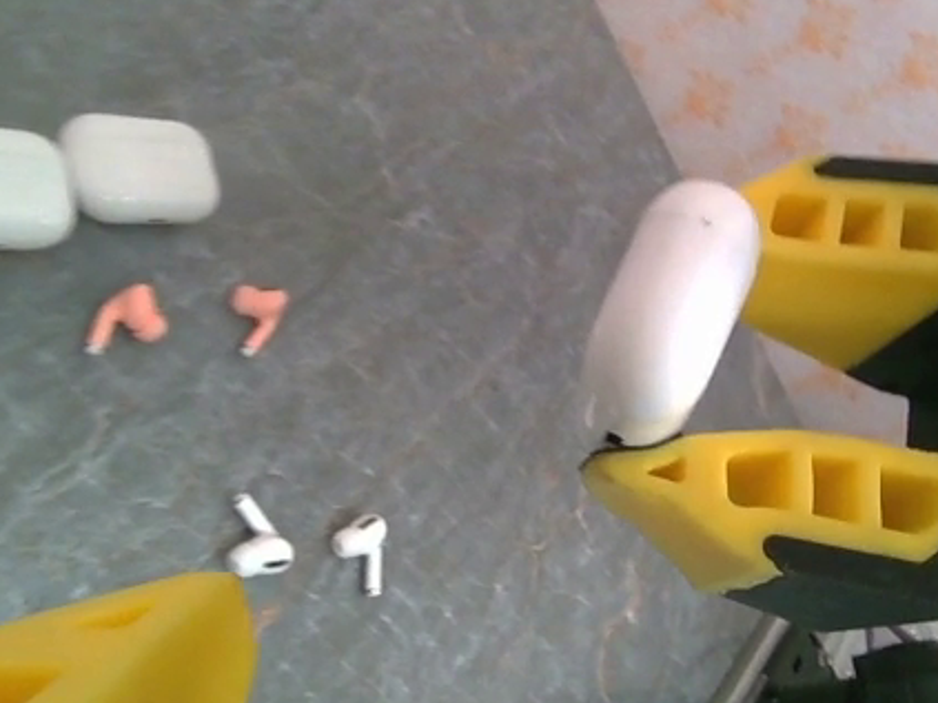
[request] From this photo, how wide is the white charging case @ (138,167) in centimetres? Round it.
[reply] The white charging case @ (138,167) has a width of 6 cm.
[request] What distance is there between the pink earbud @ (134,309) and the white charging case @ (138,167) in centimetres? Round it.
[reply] The distance of the pink earbud @ (134,309) from the white charging case @ (138,167) is about 6 cm.
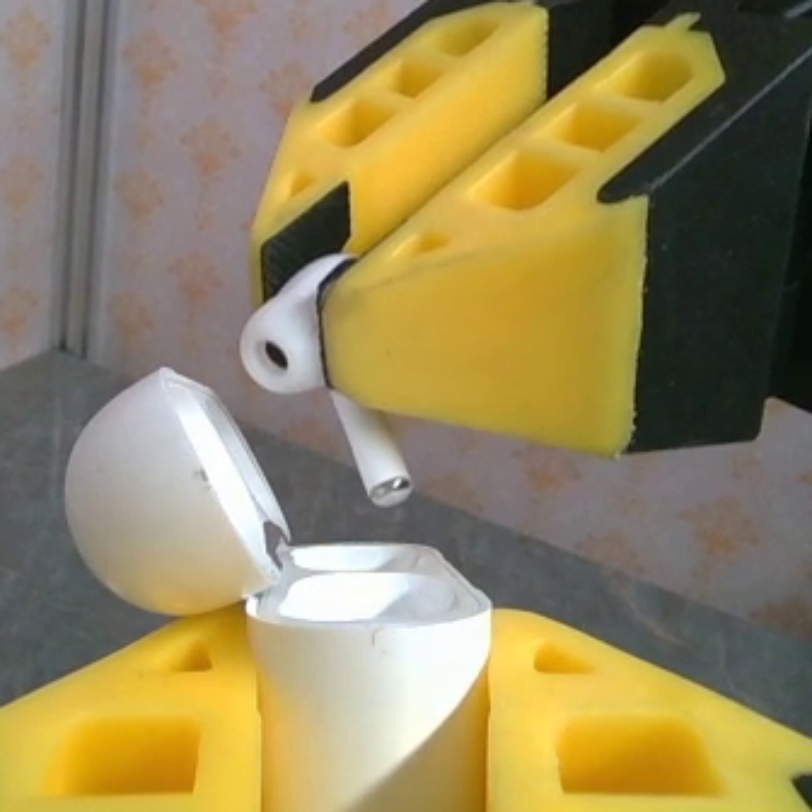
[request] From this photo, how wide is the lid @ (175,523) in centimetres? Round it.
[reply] The lid @ (175,523) has a width of 2 cm.
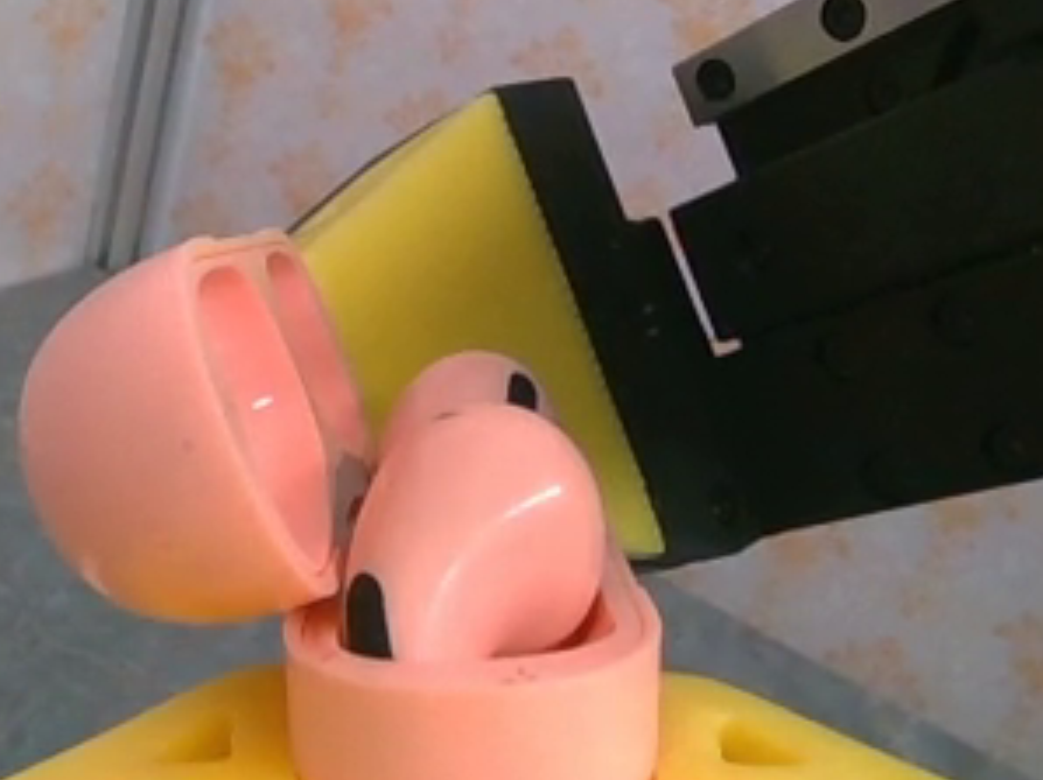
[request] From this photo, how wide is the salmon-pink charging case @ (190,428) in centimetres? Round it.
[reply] The salmon-pink charging case @ (190,428) has a width of 2 cm.
